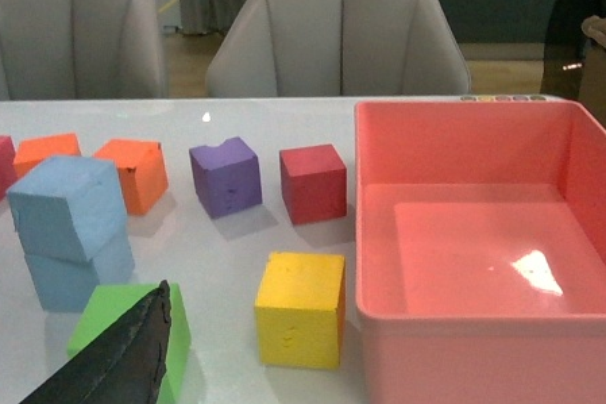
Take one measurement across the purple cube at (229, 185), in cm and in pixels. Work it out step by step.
Physical span ≈ 7.2 cm
Endpoints: (219, 146), (236, 210)
Span in pixels = √((236 − 219)² + (210 − 146)²) = 66 px
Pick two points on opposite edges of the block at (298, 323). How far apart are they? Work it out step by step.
Physical span ≈ 8.5 cm
Endpoints: (297, 367), (302, 254)
Span in pixels = √((302 − 297)² + (367 − 254)²) = 113 px
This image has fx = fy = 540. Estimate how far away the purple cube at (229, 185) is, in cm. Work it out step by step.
Distance from the camera = focal length × physical span / span in pixels = 540 × 7.2 / 66 = 58.9 cm
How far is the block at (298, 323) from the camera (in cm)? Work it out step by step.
Distance from the camera = focal length × physical span / span in pixels = 540 × 8.5 / 113 = 40.6 cm
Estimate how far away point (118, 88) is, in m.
1.075
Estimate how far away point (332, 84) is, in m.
1.093
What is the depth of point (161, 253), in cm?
53.8
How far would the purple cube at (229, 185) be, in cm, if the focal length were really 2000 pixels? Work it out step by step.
Distance from the camera = focal length × physical span / span in pixels = 2000 × 7.2 / 66 = 218.2 cm
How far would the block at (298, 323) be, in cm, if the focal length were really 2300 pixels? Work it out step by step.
Distance from the camera = focal length × physical span / span in pixels = 2300 × 8.5 / 113 = 173.0 cm
